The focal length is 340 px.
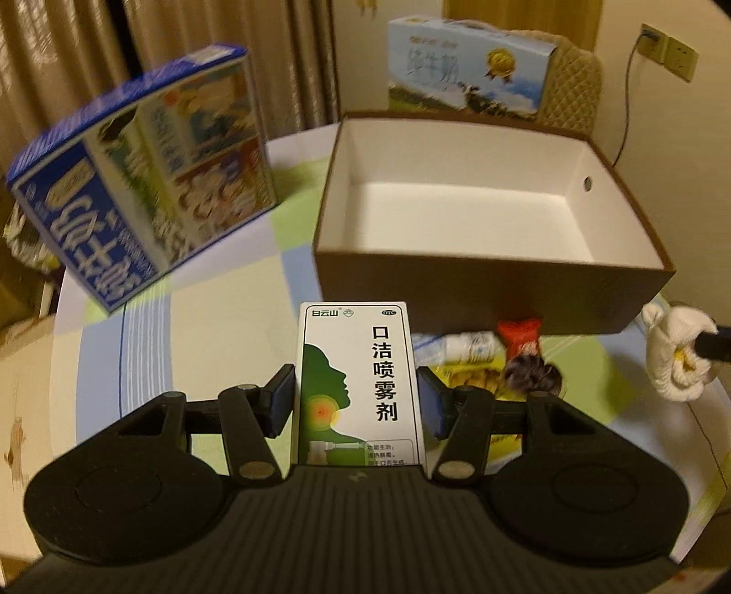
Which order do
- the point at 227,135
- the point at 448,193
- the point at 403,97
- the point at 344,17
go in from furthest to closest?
the point at 344,17
the point at 403,97
the point at 448,193
the point at 227,135

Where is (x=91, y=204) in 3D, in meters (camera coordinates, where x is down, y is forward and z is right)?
(-0.087, 0.257, -0.268)

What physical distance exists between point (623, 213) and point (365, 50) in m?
0.940

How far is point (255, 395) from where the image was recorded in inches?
4.20

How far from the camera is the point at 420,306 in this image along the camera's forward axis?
0.287 m

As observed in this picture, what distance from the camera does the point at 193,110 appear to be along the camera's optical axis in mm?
281

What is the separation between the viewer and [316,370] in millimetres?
146

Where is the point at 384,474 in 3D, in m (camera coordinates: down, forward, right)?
(0.037, 0.060, 0.005)

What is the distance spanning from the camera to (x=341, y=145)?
1.226 ft

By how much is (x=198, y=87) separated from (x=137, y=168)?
0.102 meters

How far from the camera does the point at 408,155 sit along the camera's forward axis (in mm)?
430

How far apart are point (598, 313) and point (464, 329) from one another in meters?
0.144

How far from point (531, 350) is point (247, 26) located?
144.8 cm

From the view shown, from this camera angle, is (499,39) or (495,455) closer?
(495,455)

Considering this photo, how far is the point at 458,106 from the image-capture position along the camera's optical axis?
50.3cm

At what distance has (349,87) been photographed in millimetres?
1171

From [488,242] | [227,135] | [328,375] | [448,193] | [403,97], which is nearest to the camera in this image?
[328,375]

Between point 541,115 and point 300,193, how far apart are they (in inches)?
16.29

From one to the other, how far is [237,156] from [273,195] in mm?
89

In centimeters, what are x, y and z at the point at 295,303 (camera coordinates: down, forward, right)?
(1.4, 35.9, -6.6)

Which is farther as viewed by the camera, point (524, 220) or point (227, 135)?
point (524, 220)

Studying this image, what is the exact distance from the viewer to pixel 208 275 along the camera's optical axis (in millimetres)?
388

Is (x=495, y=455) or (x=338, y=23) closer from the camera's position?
(x=495, y=455)
